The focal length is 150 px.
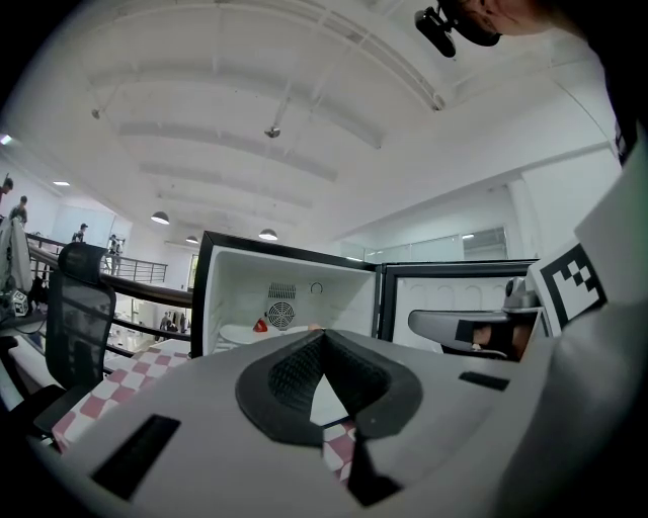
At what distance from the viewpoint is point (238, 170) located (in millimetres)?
2913

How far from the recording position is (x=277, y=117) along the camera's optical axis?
1.617m

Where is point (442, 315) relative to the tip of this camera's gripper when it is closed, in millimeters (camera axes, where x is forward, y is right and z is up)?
(0, 98, 1)

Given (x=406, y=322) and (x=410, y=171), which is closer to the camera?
(x=406, y=322)

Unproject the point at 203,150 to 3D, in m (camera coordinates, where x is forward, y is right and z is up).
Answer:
(2.272, -2.481, 2.203)

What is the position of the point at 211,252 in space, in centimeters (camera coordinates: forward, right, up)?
(21.6, -18.2, 0.7)

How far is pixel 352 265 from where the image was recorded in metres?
0.355

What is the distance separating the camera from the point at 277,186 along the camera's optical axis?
11.527ft

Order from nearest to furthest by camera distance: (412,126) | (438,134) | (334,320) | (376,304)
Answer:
(376,304) < (334,320) < (438,134) < (412,126)

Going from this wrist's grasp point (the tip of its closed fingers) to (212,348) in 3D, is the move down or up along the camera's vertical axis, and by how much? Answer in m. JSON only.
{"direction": "down", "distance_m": 0.114}

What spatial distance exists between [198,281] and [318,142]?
3170 millimetres

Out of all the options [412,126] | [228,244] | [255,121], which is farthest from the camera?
[255,121]

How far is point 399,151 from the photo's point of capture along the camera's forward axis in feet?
6.571

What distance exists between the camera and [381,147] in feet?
7.630

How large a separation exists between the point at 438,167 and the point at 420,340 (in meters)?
2.180

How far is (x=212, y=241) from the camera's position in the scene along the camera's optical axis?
0.218 metres

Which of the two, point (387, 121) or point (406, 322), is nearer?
point (406, 322)

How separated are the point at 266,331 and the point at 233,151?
3.579m

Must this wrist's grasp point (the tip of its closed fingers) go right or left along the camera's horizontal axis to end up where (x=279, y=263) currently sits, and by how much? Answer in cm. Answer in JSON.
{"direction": "left", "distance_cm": 9.5}

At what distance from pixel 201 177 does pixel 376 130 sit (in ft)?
12.427

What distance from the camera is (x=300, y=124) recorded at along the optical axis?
6.934ft

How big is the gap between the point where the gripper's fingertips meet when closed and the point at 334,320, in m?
0.411

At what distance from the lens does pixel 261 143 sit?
96.37 inches

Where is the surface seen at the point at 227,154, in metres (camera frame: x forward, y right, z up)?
(2.508, -1.994, 2.133)

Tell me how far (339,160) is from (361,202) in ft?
3.671

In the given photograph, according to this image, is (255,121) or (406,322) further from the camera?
(255,121)

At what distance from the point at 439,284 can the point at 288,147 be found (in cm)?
334.6
